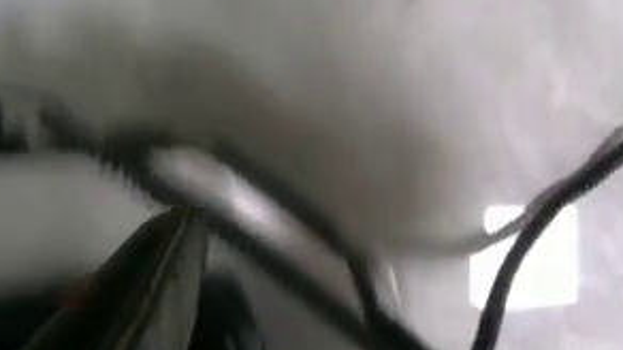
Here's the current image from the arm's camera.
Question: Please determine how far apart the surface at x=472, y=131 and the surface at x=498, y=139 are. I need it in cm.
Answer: 2.8 cm.

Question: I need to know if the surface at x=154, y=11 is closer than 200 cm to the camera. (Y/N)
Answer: Y.

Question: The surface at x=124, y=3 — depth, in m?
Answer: 0.738 m.

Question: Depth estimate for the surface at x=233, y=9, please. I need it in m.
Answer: 0.724 m.

